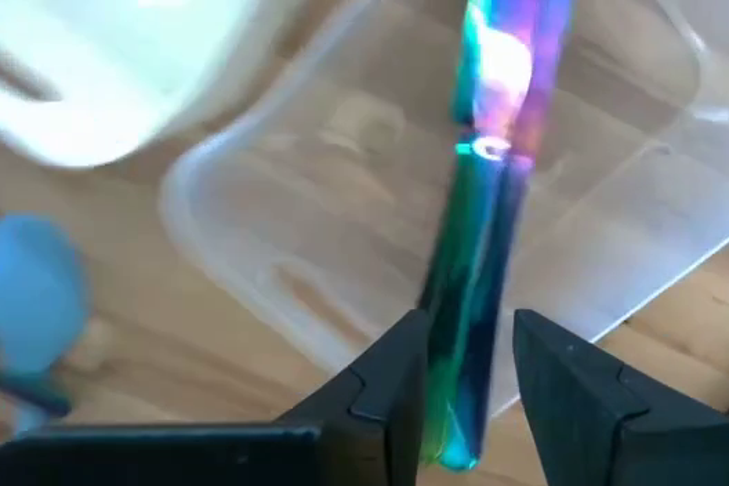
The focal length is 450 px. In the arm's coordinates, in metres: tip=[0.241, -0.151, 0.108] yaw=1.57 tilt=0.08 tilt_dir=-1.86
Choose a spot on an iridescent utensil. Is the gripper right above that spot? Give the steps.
Iridescent utensil: pixel (483, 207)
Spot straight below the gripper: (475, 257)
Error right in the picture ≈ 0.002 m
Error up in the picture ≈ 0.016 m
Picture right, in the arm's axes = (cos(yaw), sin(yaw)) = (cos(1.57), sin(1.57)) = (0.001, 1.000)
Picture up, in the arm's axes = (-sin(yaw), cos(yaw)) = (-1.000, 0.001)
Move = error right × picture right + error up × picture up = 0.002 × (0.001, 1.000) + 0.016 × (-1.000, 0.001) = (-0.016, 0.002) m
Goal = tip + move = (0.241, -0.151) + (-0.016, 0.002) = (0.225, -0.149) m
Length of the move = √((-0.016)² + 0.002²) = 0.016 m
Lined up (within 0.02 m)? 0.016 < 0.02, so yes
